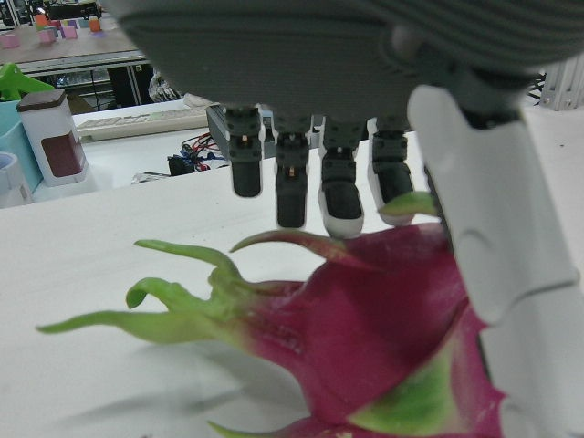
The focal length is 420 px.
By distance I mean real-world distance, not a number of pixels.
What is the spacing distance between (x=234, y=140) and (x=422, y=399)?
121mm

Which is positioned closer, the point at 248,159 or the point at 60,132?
the point at 248,159

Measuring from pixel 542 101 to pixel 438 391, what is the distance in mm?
605

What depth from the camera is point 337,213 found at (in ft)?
0.573

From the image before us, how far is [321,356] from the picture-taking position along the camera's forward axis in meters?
0.148

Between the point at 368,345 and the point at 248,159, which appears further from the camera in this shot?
the point at 248,159

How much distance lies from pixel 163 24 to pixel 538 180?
69 millimetres

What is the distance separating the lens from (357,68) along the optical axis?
8.0 cm

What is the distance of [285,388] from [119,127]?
0.767m

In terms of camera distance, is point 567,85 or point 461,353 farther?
point 567,85

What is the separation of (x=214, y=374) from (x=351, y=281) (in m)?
0.134

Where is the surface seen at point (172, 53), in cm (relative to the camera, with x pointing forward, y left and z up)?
(8.0, 2.3, 3.1)

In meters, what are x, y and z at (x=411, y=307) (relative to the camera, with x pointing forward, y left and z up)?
(0.138, -0.039, -0.029)

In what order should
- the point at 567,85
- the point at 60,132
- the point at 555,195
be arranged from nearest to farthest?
the point at 555,195, the point at 567,85, the point at 60,132

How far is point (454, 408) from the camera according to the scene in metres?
0.133

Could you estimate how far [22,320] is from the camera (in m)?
0.291

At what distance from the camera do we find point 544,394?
7.0 centimetres

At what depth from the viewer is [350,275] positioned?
5.81 inches

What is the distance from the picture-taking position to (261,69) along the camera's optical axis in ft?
0.268

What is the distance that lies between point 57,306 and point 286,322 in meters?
0.221

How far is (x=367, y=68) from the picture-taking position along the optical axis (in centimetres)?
8.0

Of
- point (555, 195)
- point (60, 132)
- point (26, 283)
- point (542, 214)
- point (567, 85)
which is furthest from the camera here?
point (60, 132)

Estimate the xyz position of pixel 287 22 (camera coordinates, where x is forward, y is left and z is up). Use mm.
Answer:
(73, 1, 34)
